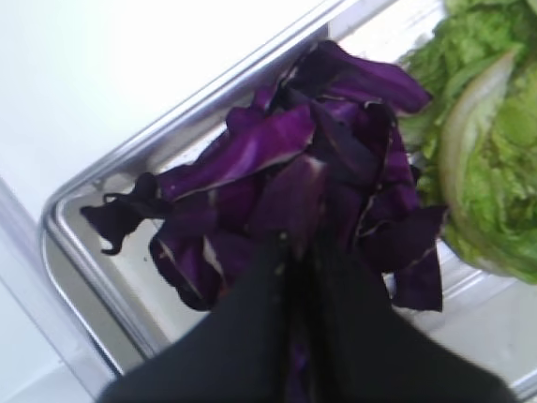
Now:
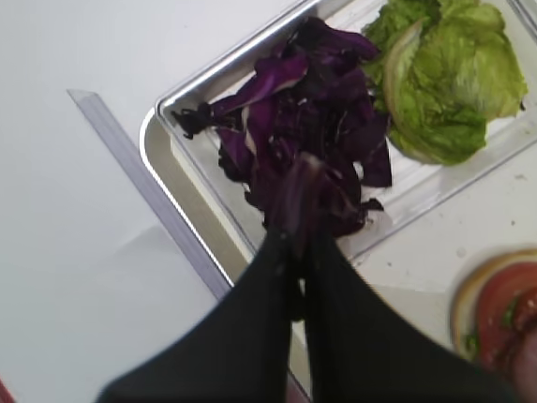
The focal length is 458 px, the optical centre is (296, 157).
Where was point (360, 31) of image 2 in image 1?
[398, 60]
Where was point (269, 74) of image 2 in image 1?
[250, 138]
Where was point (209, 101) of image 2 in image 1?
[155, 171]
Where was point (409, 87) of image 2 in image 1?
[482, 164]
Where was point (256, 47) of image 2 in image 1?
[226, 92]
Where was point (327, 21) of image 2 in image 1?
[344, 42]
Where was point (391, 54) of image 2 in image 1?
[457, 111]
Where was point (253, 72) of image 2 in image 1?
[225, 126]
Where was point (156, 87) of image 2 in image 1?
[70, 142]
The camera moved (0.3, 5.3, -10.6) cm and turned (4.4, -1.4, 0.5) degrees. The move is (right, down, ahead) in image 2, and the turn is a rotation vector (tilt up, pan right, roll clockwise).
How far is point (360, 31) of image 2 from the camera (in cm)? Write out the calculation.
Match in image 1: (398, 60)
Lens distortion: small
Without the rotation = (398, 60) rotated by (-4.4, 1.4, -0.5) degrees = (408, 95)
Shift in y = 95 - 31 = 64 px
Pixels from centre = 95 - 157 = -62 px
Depth = (focal length * move down - pixels from centre * move ahead) / shift = (458 * 5.3 - (-62) * (-10.6)) / 64 = (2427.4 - 657.2) / 64 = 1770.2 / 64 = 27.7 cm
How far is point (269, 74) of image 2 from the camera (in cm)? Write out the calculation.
Match in image 1: (250, 138)
Lens distortion: small
Without the rotation = (250, 138) rotated by (-4.4, 1.4, -0.5) degrees = (261, 174)
Shift in y = 174 - 74 = 100 px
Pixels from centre = 174 - 157 = 17 px
Depth = (focal length * move down - pixels from centre * move ahead) / shift = (458 * 5.3 - 17 * (-10.6)) / 100 = (2427.4 - (-180.2)) / 100 = 2607.6 / 100 = 26.1 cm
